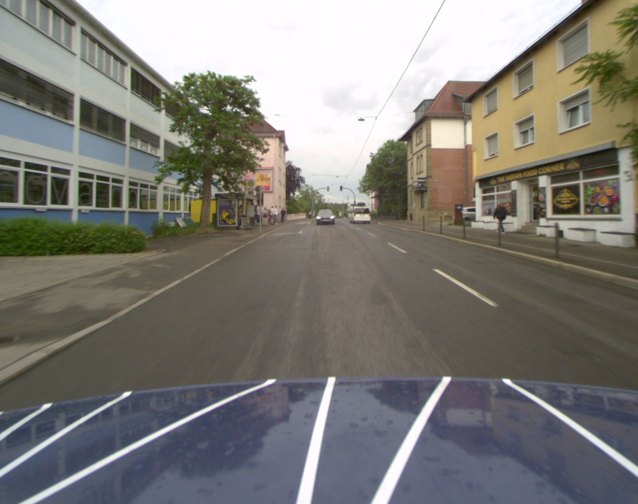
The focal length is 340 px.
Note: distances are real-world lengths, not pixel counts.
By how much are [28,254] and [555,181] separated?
21.1 m

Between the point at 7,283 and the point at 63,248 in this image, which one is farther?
the point at 63,248

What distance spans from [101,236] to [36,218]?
4.54 metres

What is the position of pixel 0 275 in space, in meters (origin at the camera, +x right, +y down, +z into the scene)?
(-7.92, 0.54, 8.99)

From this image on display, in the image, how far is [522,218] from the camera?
18108mm

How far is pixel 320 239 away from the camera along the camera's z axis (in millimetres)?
17457

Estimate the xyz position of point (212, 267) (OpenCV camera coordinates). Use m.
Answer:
(-3.00, 0.41, 9.92)

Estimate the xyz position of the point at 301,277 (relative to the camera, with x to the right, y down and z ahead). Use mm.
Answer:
(-397, 579, 8123)

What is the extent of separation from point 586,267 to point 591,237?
6221mm

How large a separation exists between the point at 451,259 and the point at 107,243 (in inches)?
436

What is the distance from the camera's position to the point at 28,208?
13.4m

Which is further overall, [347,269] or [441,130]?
[441,130]

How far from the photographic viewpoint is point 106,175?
1783cm

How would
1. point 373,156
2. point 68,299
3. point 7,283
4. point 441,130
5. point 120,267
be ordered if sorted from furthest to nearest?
point 373,156 > point 441,130 > point 120,267 > point 7,283 > point 68,299

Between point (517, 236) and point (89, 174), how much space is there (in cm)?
2120

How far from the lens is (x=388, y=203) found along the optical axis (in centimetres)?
5566

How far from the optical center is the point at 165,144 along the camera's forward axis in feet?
78.2

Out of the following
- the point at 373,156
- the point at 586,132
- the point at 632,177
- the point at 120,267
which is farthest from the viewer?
the point at 373,156

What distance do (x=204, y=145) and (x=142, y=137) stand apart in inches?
216

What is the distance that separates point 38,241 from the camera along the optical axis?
11.5 m

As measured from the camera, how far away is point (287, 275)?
8.39 metres

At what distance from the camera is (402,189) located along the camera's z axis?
45283mm
